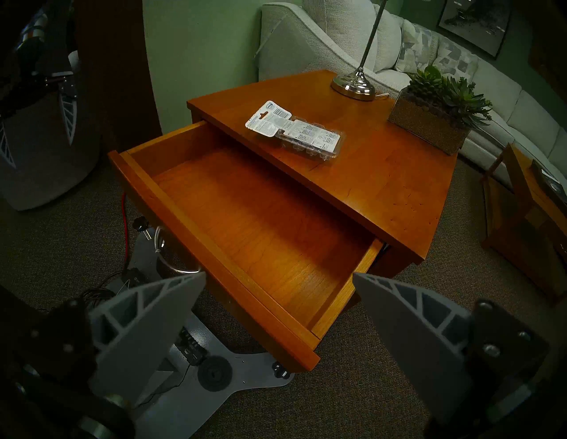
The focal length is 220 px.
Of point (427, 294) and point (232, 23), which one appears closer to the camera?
point (427, 294)

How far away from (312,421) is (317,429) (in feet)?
0.108

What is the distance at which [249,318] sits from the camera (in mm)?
236

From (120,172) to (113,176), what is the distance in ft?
3.241

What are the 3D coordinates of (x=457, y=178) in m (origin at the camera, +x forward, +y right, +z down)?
(1.563, 1.439, -0.323)

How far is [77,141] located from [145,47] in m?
0.634

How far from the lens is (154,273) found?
71.7 cm

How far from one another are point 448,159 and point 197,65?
0.921 metres

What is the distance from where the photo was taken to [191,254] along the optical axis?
0.265 metres

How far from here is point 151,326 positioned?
0.217ft

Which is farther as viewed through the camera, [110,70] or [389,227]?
[110,70]

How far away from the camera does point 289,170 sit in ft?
1.209

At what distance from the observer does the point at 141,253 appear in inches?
29.69

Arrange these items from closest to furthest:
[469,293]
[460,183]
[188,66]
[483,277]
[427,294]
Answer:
1. [427,294]
2. [188,66]
3. [469,293]
4. [483,277]
5. [460,183]

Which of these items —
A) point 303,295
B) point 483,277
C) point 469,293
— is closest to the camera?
point 303,295

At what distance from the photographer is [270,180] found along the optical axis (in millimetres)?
484

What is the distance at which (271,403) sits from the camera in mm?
605

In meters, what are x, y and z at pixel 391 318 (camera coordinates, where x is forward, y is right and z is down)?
(0.076, 0.042, 0.038)

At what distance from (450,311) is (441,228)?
1439mm

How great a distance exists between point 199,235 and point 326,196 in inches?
7.91

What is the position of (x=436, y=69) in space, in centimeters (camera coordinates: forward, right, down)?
(46.8, 41.3, -38.9)

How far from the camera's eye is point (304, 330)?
23.0 centimetres
